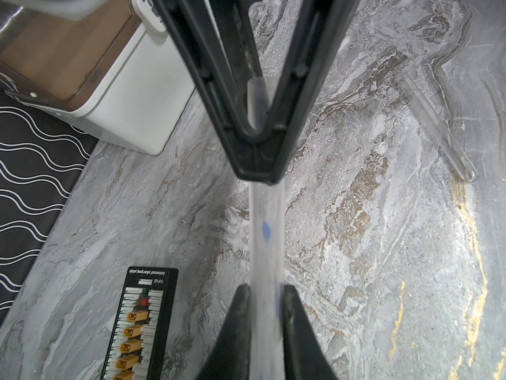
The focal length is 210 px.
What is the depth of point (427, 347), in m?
0.188
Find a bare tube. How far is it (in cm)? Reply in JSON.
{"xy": [433, 126], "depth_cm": 25.3}
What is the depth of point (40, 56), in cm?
22.4
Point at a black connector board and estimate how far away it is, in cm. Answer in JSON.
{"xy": [144, 325], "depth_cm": 25.2}
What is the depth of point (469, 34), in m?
0.282
